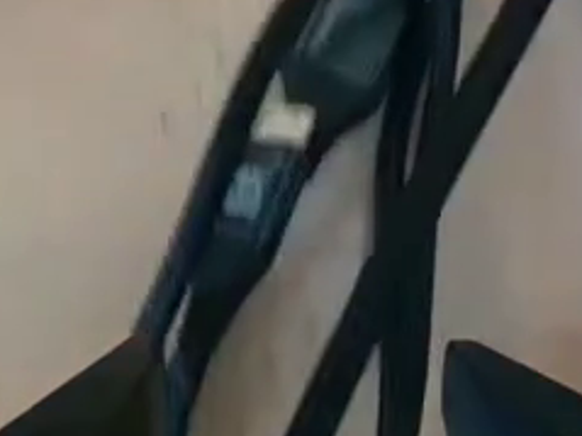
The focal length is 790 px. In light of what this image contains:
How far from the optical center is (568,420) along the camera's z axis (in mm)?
81

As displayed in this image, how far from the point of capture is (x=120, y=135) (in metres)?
0.155

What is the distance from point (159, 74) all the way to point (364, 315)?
0.205ft

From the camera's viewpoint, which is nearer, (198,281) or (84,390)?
(84,390)

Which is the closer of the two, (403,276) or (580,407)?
(580,407)

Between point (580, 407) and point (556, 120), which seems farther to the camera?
point (556, 120)

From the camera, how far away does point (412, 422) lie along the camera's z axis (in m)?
0.150

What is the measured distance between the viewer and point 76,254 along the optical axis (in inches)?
5.90

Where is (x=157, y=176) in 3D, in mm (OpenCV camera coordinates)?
(-27, -8, 154)

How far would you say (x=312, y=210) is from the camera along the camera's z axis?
0.515 ft

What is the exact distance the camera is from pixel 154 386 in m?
0.094

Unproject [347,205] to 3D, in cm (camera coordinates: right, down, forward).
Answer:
(1.1, -0.2, 15.8)

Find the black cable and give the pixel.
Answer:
(247,222)

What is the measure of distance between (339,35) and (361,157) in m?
0.024

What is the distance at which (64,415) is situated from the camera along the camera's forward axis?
7.9cm

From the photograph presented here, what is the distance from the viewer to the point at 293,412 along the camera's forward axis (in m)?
0.150

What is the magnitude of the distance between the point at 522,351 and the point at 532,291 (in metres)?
0.012

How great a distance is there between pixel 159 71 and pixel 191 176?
0.073ft
